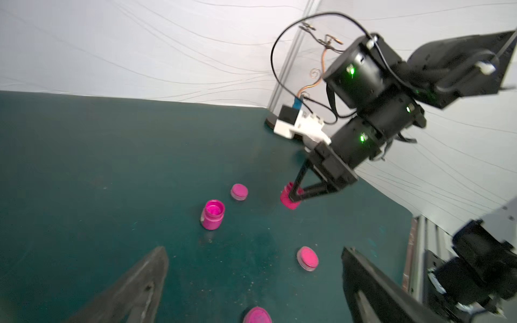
**Question:** gripper to the pink lid at <309, 258> move?? left right up down fwd back
Roughly is fine.
**Answer:** right: 89 mm; down: 186 mm; forward: 131 mm

**Question:** Fingertips: closer than 400 mm to the pink paint jar at <212, 214>? Write 1 for yes and 0 for no.
**Answer:** 1

